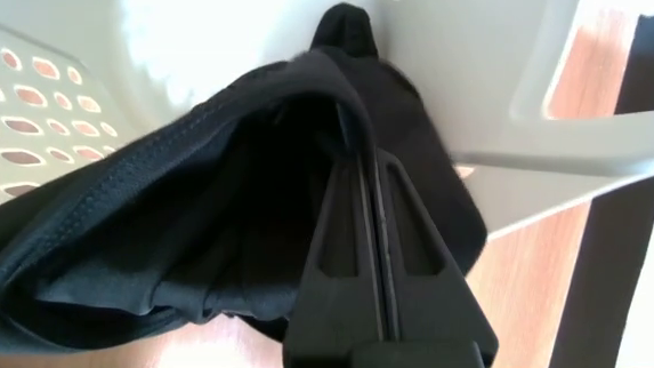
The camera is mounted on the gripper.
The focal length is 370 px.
When you look at this picture and think about how far things are from the camera, which would you say is nearer, the spot at pixel (232, 42) or the spot at pixel (50, 15)? spot at pixel (50, 15)
How far does the spot at pixel (614, 54) lie from the point of view of this shot, in inches? Roughly is fine. 18
What is the distance between the camera and the spot at pixel (503, 325), in inches? Roughly is fine. 19
Could you check if the spot at pixel (292, 23) is closer to the camera than 9 inches? Answer yes or no. No.
